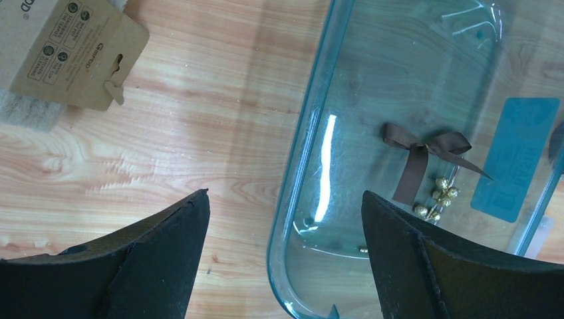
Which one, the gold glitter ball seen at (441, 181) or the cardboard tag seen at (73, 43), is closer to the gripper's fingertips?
The cardboard tag.
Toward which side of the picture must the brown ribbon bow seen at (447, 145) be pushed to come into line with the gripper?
Left.
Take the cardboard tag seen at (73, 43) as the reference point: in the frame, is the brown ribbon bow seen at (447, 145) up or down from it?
Down.
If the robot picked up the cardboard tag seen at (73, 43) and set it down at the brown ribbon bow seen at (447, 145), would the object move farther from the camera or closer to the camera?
Farther.
